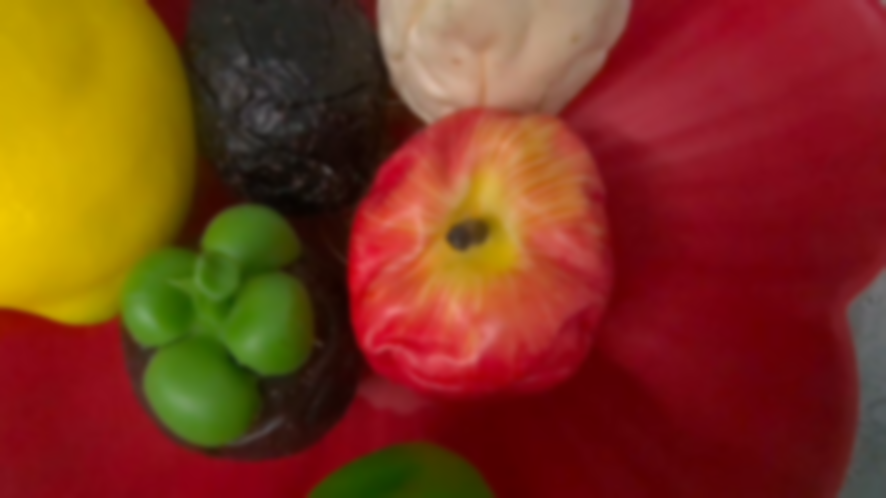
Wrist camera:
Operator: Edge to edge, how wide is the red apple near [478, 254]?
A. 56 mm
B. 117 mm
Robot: A. 56 mm
